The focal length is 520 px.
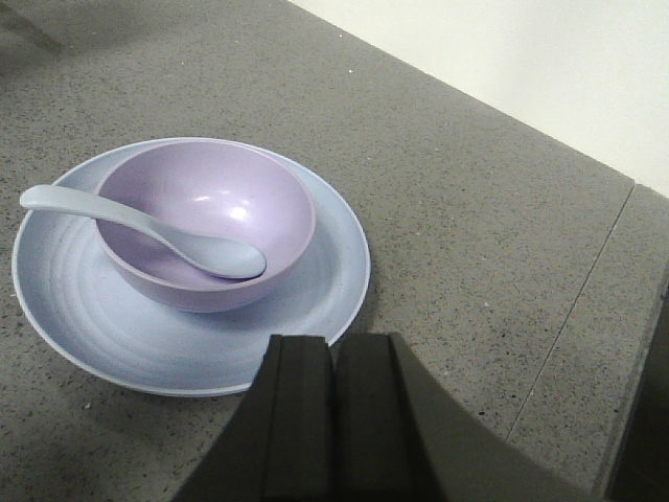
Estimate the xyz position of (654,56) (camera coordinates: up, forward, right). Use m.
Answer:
(0.176, 0.515, 0.312)

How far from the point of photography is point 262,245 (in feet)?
1.25

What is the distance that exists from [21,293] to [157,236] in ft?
0.26

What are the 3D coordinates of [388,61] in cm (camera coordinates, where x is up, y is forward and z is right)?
(22.4, 67.0, 6.6)

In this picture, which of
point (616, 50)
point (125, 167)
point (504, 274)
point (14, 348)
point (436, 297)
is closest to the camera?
point (14, 348)

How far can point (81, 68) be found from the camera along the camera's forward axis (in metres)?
0.51

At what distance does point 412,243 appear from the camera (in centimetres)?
43.0

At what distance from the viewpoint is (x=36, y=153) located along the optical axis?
1.351 feet

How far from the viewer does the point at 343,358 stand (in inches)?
4.06

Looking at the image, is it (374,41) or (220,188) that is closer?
(220,188)

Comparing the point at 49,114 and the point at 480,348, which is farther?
the point at 49,114

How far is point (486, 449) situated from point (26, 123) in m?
0.47

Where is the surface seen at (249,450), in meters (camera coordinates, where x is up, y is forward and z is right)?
(-0.030, 0.074, -0.012)

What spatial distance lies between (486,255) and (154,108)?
33.1cm

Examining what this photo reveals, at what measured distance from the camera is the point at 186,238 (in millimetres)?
337

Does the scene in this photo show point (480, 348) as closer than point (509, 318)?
Yes

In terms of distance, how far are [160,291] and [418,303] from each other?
0.19 metres

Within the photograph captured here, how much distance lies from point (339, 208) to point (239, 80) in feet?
0.79

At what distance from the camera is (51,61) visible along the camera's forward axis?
50.6 cm

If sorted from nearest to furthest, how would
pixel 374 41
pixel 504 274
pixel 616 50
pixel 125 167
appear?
pixel 125 167
pixel 504 274
pixel 616 50
pixel 374 41

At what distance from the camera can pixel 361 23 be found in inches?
27.18

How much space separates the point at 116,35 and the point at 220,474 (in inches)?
23.70

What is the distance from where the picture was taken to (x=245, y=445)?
0.07 m
